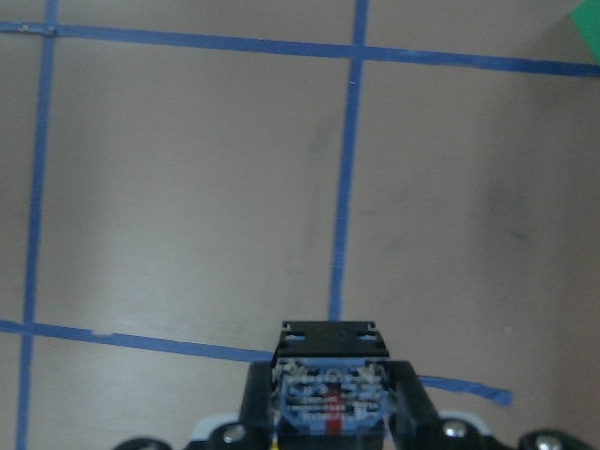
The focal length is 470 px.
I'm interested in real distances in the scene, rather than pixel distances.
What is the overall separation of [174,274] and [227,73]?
0.521 feet

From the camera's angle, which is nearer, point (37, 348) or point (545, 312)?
point (545, 312)

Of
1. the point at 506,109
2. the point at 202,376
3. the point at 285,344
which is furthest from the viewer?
the point at 202,376

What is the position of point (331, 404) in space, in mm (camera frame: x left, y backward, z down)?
(-9, -137, 52)

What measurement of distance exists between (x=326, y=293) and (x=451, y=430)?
247mm

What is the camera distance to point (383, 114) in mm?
350

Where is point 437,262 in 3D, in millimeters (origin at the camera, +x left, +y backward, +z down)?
(-102, -352, 28)

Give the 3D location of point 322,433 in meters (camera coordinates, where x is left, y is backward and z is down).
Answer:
(-0.006, -0.138, 0.060)

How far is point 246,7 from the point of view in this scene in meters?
0.354

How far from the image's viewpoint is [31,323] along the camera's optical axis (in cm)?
37.5

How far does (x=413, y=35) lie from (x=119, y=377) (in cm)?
34.4

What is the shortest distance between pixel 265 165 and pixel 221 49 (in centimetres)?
9.4

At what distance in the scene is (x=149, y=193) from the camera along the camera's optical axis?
365 millimetres

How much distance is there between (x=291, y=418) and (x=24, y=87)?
0.355 metres

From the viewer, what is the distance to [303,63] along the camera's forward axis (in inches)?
13.89

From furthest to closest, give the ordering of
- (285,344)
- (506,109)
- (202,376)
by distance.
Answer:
(202,376) → (506,109) → (285,344)

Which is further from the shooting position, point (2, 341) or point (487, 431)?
point (2, 341)

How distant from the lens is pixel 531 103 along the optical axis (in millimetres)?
343

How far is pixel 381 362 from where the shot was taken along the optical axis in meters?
0.140

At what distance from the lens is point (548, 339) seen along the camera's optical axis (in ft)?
1.144

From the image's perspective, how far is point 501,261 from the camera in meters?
0.349

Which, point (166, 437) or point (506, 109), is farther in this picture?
point (166, 437)

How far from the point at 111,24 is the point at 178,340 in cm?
25.0
